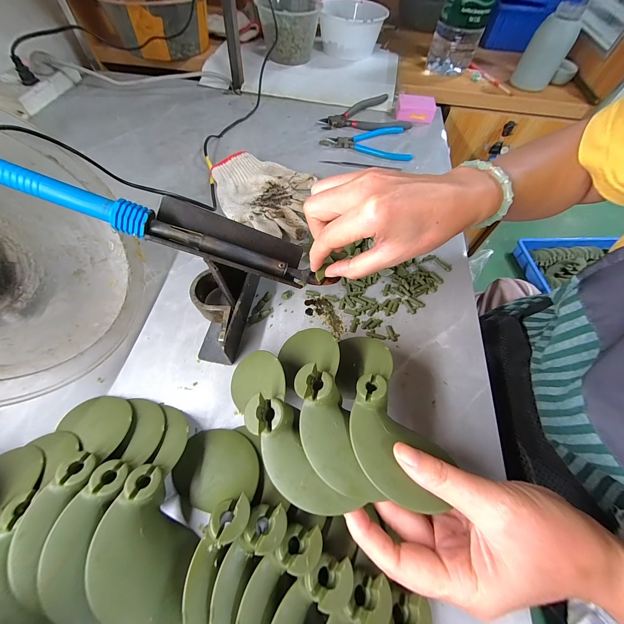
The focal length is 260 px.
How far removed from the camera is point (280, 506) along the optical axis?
180 mm

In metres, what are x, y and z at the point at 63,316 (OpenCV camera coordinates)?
(-0.250, 0.004, 0.265)

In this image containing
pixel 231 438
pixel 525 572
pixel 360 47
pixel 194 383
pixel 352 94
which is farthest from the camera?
pixel 360 47

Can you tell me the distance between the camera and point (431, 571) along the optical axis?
15.0 centimetres

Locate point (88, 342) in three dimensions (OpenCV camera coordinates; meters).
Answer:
(-0.211, 0.028, 0.249)

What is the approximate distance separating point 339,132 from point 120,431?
57.8cm

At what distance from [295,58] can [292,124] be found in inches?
8.87

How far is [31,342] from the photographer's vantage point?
0.239 metres

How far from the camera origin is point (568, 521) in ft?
0.484

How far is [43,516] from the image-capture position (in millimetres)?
174

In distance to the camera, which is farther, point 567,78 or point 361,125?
point 567,78

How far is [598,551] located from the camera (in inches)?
5.58

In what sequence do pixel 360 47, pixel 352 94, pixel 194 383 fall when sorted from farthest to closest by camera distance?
1. pixel 360 47
2. pixel 352 94
3. pixel 194 383

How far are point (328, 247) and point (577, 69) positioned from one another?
0.885 metres

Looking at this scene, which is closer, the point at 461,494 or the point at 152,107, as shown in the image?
the point at 461,494

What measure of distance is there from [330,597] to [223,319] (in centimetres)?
21.9

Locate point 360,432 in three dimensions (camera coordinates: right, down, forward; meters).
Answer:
(0.035, 0.087, 0.191)

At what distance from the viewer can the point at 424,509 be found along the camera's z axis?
167 mm

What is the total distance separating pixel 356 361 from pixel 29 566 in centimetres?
25.6

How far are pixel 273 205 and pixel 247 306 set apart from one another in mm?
175

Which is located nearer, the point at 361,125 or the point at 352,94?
the point at 361,125

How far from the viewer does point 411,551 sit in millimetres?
160

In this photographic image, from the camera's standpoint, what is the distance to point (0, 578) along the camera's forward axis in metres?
0.159
